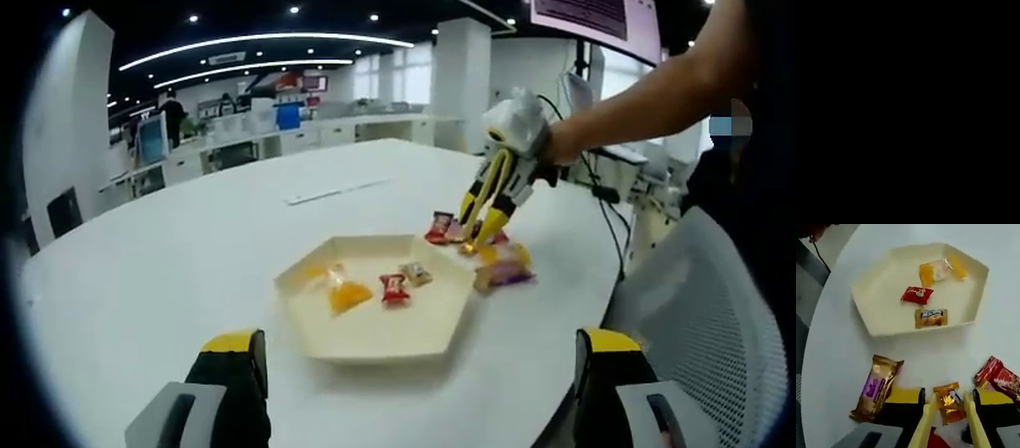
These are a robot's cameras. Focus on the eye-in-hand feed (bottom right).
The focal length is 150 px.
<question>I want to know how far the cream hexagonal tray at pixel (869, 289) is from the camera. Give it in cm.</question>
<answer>25.2 cm</answer>
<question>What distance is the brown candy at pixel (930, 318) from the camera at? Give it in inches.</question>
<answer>7.5 in</answer>
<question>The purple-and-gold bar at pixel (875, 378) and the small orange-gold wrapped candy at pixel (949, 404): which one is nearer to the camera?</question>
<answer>the small orange-gold wrapped candy</answer>
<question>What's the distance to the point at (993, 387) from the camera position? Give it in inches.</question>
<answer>5.4 in</answer>
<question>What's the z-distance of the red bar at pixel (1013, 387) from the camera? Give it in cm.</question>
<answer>12.7 cm</answer>
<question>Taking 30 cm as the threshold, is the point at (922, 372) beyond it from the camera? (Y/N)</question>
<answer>N</answer>
